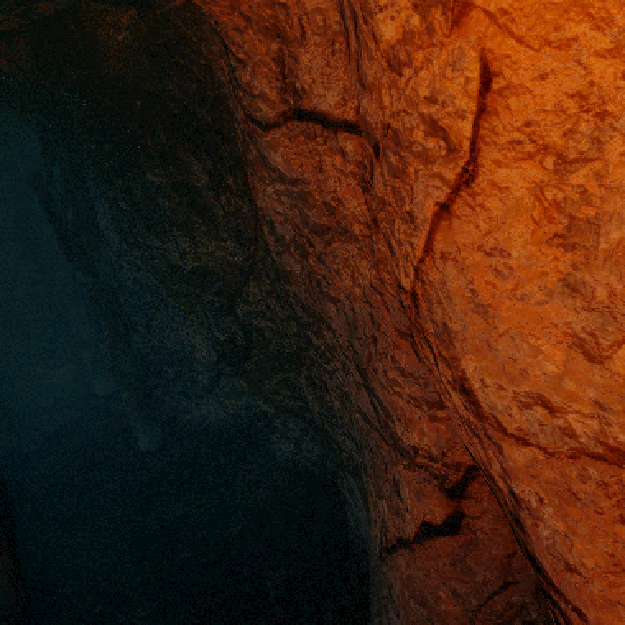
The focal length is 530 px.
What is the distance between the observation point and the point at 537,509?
1.97 metres

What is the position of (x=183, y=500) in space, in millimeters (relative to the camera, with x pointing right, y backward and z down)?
(-1374, -5886, 1985)

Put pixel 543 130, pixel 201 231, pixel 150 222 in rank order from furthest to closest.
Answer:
pixel 150 222 > pixel 201 231 > pixel 543 130

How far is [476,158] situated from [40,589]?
5124mm

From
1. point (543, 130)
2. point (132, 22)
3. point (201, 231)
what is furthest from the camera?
point (201, 231)

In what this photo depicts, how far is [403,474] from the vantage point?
113 inches

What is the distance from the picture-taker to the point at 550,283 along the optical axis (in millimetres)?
1736

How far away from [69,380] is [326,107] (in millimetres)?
9339

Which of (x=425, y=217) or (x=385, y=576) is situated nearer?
(x=425, y=217)

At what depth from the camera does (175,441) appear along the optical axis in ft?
24.0

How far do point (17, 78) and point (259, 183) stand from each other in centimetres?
214

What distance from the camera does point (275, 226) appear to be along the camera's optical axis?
3567 millimetres

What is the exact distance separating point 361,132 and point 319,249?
0.90 m

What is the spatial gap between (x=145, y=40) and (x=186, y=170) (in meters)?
1.05

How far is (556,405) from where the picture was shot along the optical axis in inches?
71.6

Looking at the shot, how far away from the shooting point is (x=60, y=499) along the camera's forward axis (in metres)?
6.56

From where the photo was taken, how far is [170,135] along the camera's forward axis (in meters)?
4.24

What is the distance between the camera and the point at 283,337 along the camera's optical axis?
4.58 metres

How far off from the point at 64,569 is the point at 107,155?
3919 millimetres

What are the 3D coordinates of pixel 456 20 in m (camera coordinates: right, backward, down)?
(0.47, -1.61, -0.95)

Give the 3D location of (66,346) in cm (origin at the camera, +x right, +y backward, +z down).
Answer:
(-467, -1027, 59)

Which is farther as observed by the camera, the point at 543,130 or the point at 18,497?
the point at 18,497

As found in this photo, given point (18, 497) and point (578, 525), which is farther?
point (18, 497)
